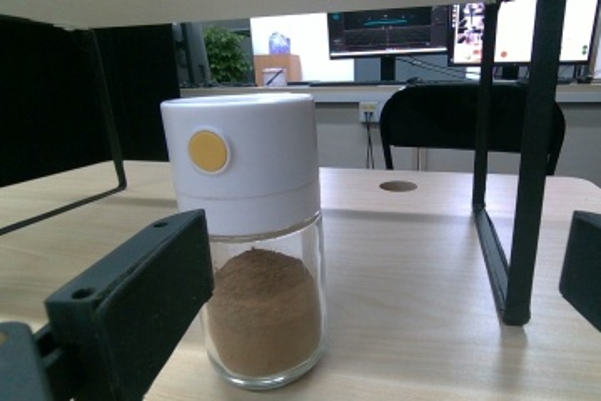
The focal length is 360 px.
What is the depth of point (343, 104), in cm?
157.4
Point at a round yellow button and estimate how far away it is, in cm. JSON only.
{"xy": [207, 146], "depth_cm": 12.4}
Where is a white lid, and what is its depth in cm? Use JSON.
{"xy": [242, 137], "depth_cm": 12.4}
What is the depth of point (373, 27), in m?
1.780
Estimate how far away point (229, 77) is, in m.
4.484
